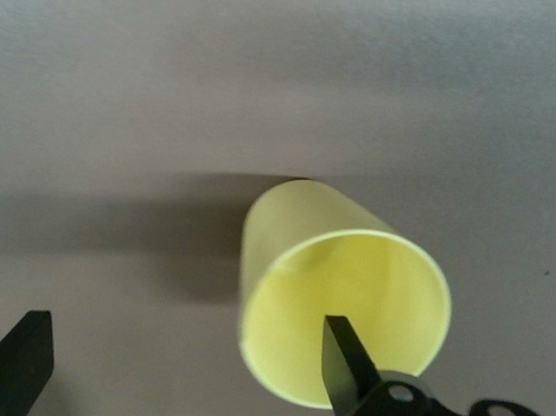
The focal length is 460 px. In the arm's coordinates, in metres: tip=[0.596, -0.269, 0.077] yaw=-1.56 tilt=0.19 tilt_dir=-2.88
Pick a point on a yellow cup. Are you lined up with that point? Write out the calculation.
Yellow cup: at (320, 256)
Where the gripper would land: (189, 247)
Gap right in the image ≈ 0.067 m
Gap up in the image ≈ -0.005 m
Image right, in the arm's axes = (cos(yaw), sin(yaw)) = (cos(-1.56), sin(-1.56)) = (0.011, -1.000)
Image up, in the arm's axes = (-sin(yaw), cos(yaw)) = (1.000, 0.011)
Move = gap right × image right + gap up × image up = 0.067 × (0.011, -1.000) + (-0.005) × (1.000, 0.011) = (-0.004, -0.067) m
Goal = tip + move = (0.596, -0.269) + (-0.004, -0.067) = (0.592, -0.336) m
Length of the move = √((-0.004)² + (-0.067)²) = 0.067 m
Lined up (within 0.02 m)? 0.067 ≥ 0.02, so no
